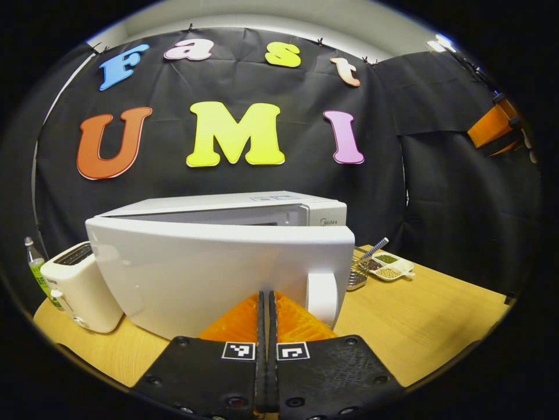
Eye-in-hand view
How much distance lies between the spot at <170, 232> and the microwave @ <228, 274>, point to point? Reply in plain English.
Taking depth into account, the spot at <170, 232> and the microwave @ <228, 274> are 5.8 cm apart.
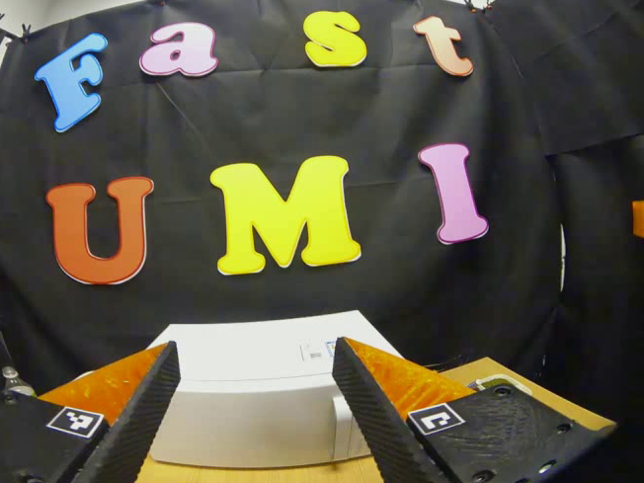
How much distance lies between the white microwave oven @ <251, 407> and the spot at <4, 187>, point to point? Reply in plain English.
Taking depth into account, the white microwave oven @ <251, 407> and the spot at <4, 187> are 82.6 cm apart.
